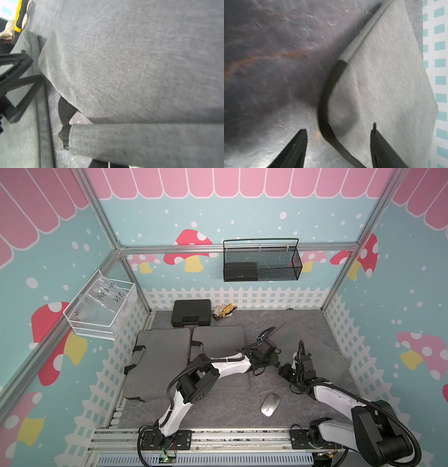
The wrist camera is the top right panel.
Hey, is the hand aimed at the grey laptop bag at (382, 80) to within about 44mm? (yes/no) No.
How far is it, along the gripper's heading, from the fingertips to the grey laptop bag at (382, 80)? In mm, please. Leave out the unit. 79
